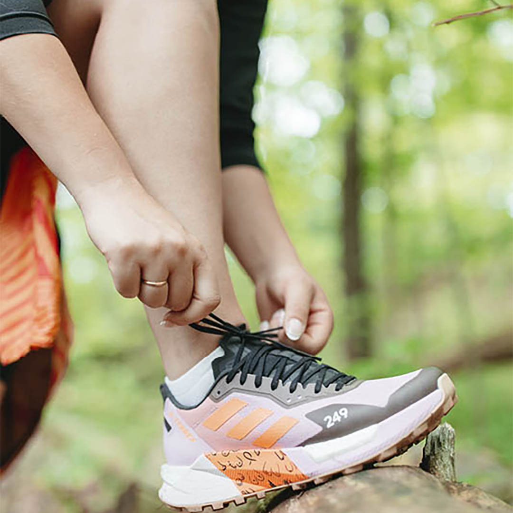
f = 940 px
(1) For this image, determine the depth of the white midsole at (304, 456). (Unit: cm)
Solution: about 83.2 centimeters
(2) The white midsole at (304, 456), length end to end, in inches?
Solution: about 10.2 inches
